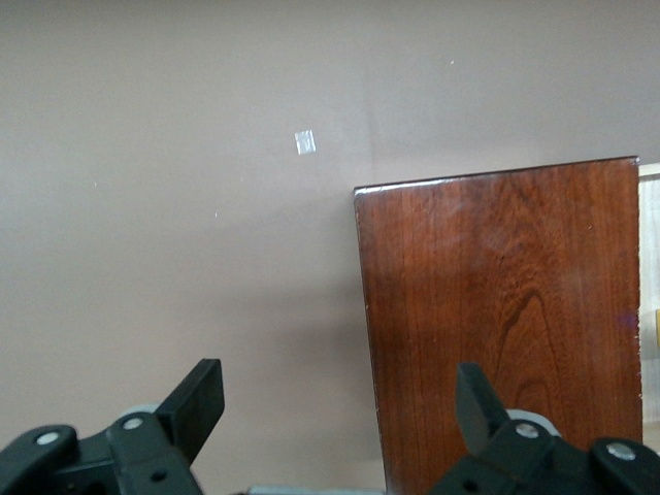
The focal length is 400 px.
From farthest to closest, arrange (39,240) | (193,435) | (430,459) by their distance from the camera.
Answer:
(39,240) > (430,459) > (193,435)

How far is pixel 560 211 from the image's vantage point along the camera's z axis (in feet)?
1.18

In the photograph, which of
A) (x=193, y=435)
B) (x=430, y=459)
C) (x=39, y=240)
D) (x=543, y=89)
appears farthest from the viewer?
(x=39, y=240)

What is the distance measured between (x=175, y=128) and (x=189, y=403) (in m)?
0.52

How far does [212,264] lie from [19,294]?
0.30 meters

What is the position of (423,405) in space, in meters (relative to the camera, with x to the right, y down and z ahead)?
(0.088, 0.149, 0.387)

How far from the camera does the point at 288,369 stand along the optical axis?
23.73 inches

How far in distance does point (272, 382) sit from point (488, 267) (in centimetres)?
38.1

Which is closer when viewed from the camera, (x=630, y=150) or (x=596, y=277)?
(x=596, y=277)

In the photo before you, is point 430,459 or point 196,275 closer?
point 430,459

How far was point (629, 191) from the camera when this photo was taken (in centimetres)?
35.6

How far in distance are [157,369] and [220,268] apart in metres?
0.19

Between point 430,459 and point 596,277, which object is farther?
point 430,459

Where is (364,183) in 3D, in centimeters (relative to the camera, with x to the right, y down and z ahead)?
(4.4, -9.7, 56.4)

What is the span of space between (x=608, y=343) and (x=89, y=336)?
675mm

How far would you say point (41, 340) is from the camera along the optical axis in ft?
1.99

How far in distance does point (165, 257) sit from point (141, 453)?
53.8cm

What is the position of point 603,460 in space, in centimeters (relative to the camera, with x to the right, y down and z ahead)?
(5.9, 4.6, 8.7)

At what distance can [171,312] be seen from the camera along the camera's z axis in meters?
0.60

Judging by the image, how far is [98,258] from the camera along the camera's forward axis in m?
0.59

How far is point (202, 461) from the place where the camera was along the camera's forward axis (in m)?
0.63

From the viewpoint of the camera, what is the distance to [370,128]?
0.55m

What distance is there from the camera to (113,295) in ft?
1.95
